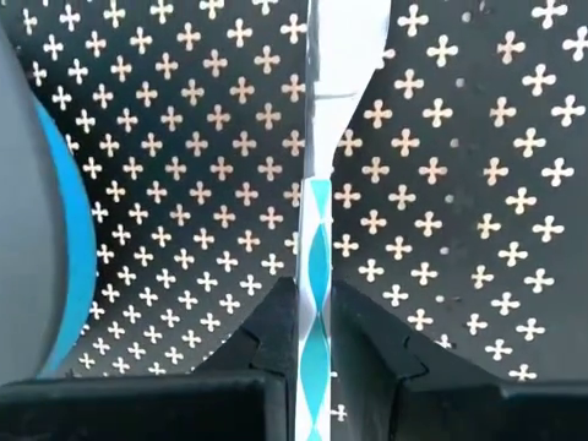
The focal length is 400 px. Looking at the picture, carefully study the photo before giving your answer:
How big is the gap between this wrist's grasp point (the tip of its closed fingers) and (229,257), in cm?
3.4

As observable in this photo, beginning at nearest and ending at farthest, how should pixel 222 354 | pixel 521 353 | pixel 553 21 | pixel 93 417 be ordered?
pixel 93 417
pixel 222 354
pixel 553 21
pixel 521 353

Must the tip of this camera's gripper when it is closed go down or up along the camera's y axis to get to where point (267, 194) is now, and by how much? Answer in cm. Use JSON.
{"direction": "up", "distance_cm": 2.8}

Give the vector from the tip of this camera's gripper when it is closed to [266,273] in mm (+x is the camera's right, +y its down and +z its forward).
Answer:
(-14, -3, 20)

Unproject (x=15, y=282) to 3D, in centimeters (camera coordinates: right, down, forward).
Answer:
(-8.5, 1.9, 11.5)

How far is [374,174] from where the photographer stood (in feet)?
0.377

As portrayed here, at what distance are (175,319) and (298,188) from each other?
0.218 ft

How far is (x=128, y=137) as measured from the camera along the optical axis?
0.126 metres

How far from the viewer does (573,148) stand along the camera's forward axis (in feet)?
0.333

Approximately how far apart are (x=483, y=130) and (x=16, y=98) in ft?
0.412

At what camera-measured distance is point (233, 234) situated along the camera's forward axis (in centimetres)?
12.8

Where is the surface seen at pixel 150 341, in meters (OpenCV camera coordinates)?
(-0.054, 0.045, 0.145)

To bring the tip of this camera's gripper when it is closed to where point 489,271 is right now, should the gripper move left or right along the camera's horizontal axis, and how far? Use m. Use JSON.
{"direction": "right", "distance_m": 0.050}

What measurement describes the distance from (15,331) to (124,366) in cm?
4.5

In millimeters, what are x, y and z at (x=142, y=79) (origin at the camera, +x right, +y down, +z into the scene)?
(-46, -43, 119)

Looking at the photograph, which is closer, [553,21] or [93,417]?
[93,417]

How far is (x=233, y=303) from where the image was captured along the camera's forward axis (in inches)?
5.29

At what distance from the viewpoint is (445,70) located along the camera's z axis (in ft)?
0.337

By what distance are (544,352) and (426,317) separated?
34 millimetres

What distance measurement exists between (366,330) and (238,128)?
0.234 feet

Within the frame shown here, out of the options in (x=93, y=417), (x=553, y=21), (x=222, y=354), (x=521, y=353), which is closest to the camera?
(x=93, y=417)

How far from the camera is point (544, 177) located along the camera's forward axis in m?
0.105

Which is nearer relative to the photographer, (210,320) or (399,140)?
(399,140)

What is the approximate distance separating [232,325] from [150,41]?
0.310ft

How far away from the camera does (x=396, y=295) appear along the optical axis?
0.401 ft

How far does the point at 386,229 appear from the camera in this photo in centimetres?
11.8

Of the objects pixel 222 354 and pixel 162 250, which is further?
pixel 162 250
